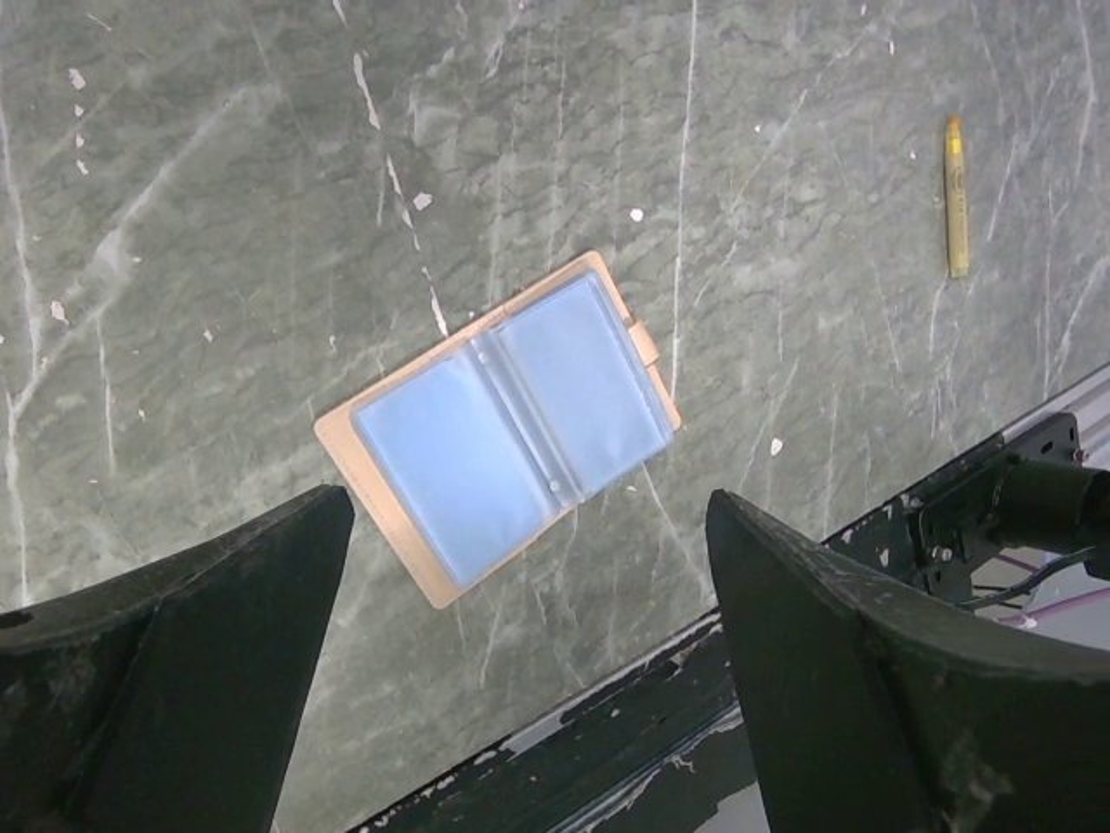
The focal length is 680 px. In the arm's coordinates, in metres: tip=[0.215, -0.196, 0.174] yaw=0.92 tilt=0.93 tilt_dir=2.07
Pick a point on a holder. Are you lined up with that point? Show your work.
Holder: pixel (496, 426)
Spot straight below the gripper: (384, 448)
Offset right in the image ≈ 0.051 m
Offset up in the image ≈ 0.009 m
Image right, in the arm's axes = (cos(yaw), sin(yaw)) = (cos(0.92), sin(0.92)) = (0.606, 0.796)
Image up, in the arm's axes = (-sin(yaw), cos(yaw)) = (-0.796, 0.606)
Move = offset right × image right + offset up × image up = 0.051 × (0.606, 0.796) + 0.009 × (-0.796, 0.606) = (0.024, 0.046) m
New position = tip + move = (0.215, -0.196) + (0.024, 0.046) = (0.239, -0.150) m
Distance to move = √(0.024² + 0.046²) = 0.052 m
Lined up (within 0.02 m)? 0.052 ≥ 0.02, so no
